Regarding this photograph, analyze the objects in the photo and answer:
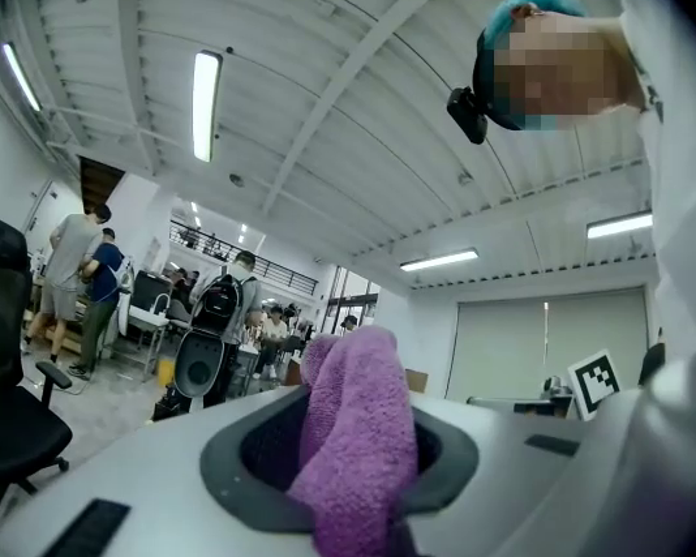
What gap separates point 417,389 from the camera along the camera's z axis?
12.030 ft

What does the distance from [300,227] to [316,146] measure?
1.657 metres

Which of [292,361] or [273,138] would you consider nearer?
[273,138]

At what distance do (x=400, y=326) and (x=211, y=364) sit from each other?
4297mm

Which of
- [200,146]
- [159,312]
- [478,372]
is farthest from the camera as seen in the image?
[478,372]

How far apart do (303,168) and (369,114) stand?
991 millimetres

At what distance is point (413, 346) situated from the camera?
427.4 centimetres

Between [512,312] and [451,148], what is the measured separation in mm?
3168

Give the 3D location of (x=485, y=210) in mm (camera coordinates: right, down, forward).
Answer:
(1554, -772, 1974)

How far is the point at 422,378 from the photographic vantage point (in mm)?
3720

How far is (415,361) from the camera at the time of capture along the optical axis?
4.075 metres

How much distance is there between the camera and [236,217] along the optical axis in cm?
283.2

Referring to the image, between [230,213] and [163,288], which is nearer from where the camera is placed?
[163,288]

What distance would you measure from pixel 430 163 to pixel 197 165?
2.904 meters

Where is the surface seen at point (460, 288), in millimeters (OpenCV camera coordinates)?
(2392, 200, 3940)

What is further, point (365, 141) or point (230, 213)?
point (230, 213)

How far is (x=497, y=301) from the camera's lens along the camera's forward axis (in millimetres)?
3357

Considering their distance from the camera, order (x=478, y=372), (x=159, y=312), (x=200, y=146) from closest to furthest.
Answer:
(x=200, y=146) < (x=159, y=312) < (x=478, y=372)

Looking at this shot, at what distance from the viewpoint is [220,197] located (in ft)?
8.431

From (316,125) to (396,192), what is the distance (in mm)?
1138

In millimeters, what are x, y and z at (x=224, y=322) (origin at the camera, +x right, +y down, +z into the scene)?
(-906, 323, 1272)

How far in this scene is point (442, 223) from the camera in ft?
7.960

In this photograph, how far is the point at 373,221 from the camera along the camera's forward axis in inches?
108.53
